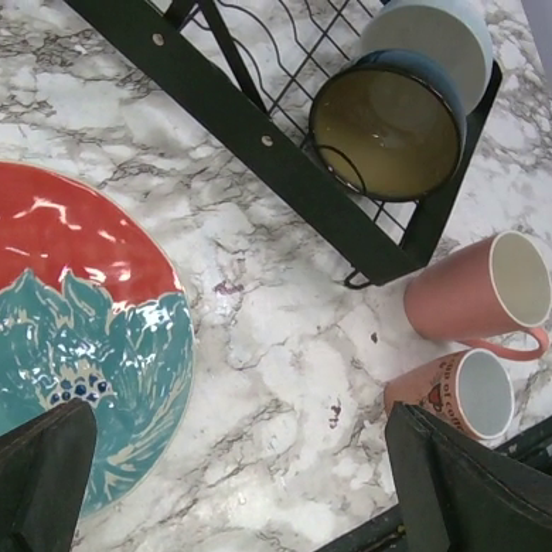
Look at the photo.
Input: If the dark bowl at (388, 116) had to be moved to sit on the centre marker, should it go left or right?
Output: left
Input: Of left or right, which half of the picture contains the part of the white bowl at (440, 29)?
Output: right
